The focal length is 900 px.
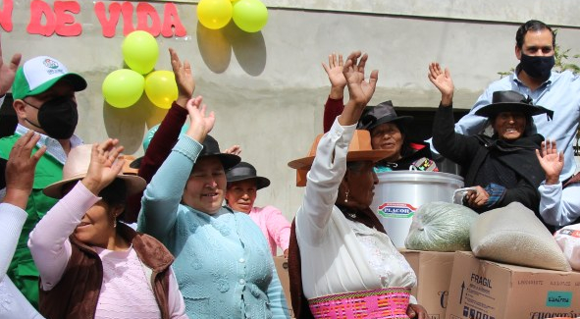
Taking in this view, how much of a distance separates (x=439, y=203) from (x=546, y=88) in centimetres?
129

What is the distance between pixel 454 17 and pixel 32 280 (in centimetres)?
670

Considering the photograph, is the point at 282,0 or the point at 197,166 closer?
the point at 197,166

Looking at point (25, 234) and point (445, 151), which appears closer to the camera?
point (25, 234)

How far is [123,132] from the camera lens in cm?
838

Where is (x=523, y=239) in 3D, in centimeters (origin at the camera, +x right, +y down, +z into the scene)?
(108, 37, 404)

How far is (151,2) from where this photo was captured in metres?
8.50

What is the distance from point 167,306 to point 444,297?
1.60 m

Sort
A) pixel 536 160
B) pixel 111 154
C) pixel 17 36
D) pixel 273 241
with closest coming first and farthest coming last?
pixel 111 154 → pixel 536 160 → pixel 273 241 → pixel 17 36

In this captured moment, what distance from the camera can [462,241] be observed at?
14.4 feet

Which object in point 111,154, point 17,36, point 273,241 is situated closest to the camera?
point 111,154

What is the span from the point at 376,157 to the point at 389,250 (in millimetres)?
407

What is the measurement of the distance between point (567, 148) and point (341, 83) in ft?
7.08

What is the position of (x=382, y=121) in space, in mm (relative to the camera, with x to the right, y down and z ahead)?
(458, -190, 4430)

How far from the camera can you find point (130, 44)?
812cm

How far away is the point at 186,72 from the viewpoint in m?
4.07

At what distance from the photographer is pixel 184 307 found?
3.64 m

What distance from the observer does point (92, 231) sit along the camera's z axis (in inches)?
137

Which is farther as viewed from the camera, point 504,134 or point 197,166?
point 504,134

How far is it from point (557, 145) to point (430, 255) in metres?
1.31

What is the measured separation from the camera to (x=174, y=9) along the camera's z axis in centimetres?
855

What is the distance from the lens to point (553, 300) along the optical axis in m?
4.11

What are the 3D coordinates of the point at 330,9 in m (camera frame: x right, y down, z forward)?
(0.40, -1.48, 8.95)
